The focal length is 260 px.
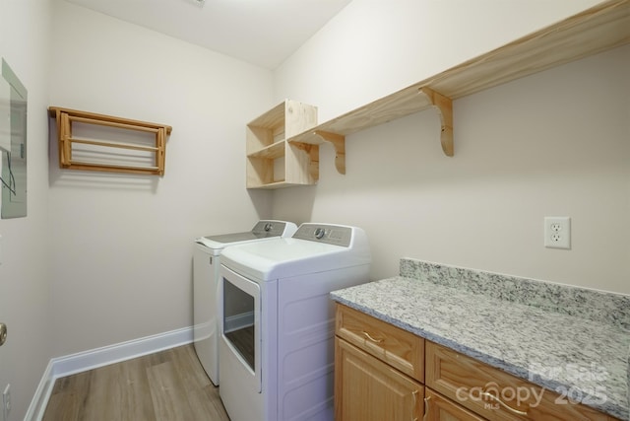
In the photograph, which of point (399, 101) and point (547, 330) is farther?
point (399, 101)

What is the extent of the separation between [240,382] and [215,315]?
440 mm

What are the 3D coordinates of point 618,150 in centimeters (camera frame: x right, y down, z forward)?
(97, -19, 84)

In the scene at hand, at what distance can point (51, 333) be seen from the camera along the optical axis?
1.78 m

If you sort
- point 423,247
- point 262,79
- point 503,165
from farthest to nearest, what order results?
point 262,79 → point 423,247 → point 503,165

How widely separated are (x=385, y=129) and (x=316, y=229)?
2.53ft

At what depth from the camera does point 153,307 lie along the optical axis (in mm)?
2123

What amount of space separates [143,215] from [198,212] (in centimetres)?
41

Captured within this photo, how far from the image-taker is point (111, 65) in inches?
77.1

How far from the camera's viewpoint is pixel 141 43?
6.77 ft

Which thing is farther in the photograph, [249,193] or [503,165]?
[249,193]

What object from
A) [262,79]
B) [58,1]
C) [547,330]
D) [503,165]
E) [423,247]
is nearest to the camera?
[547,330]

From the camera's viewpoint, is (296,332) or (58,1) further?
(58,1)

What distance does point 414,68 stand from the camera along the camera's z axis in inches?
55.3

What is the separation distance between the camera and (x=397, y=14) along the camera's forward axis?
149cm

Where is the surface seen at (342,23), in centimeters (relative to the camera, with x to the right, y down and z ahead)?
(19, -134, 188)

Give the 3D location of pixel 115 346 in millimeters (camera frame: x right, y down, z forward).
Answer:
(-1503, 1024, 1979)

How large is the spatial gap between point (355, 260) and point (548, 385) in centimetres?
94

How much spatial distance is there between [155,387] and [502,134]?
7.95ft

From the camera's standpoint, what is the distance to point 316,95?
7.00ft

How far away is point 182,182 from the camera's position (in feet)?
7.34

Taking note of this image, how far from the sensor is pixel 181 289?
87.8 inches

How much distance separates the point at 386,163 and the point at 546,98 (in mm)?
755
